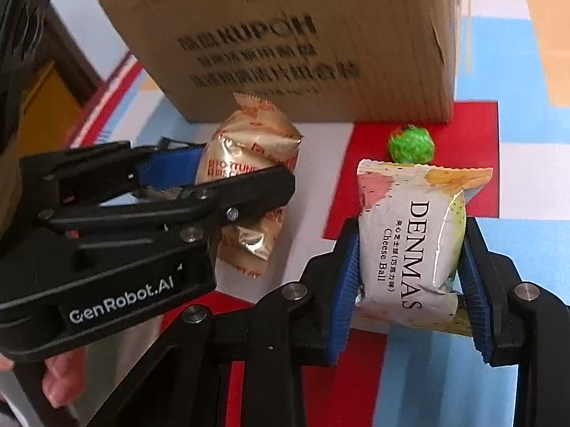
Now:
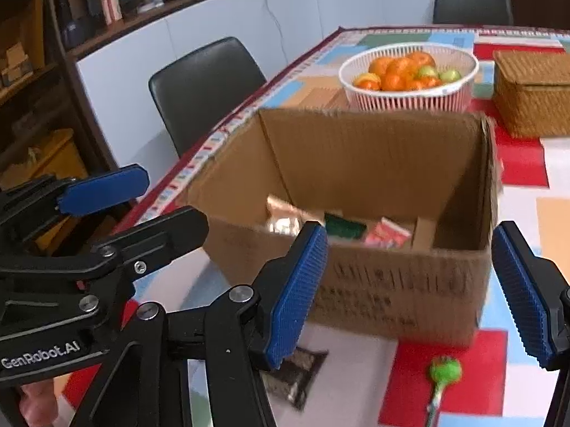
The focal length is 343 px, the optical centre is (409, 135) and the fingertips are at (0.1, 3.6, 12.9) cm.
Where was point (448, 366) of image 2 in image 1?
[410, 136]
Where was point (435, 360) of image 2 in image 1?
[395, 132]
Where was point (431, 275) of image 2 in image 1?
out of view
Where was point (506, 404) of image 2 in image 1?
[502, 202]
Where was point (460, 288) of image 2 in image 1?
out of view
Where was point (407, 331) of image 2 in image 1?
[355, 91]
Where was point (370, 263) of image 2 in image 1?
out of view
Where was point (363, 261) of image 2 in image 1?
out of view
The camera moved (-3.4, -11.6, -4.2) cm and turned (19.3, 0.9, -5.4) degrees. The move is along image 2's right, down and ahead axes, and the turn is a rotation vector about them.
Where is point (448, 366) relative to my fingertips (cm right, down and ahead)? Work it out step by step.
In image 1: (410, 136)
Lens distortion: too large to triangulate
Depth ≈ 21.8 cm
Right of the camera ≈ 3.0 cm
Down from the camera ≈ 17.8 cm
Offset = (right, down, depth) − fingertips = (3.0, 17.8, 21.8) − (0.1, 3.6, 12.9) = (2.9, 14.2, 8.9) cm
Between the fingers? no
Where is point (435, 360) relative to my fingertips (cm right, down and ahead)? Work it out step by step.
In image 1: (395, 132)
Lens distortion: too large to triangulate
Depth ≈ 22.9 cm
Right of the camera ≈ 2.0 cm
Down from the camera ≈ 17.9 cm
Offset = (right, down, depth) − fingertips = (2.0, 17.9, 22.9) − (0.1, 3.6, 12.9) = (1.9, 14.3, 10.0) cm
Between the fingers? no
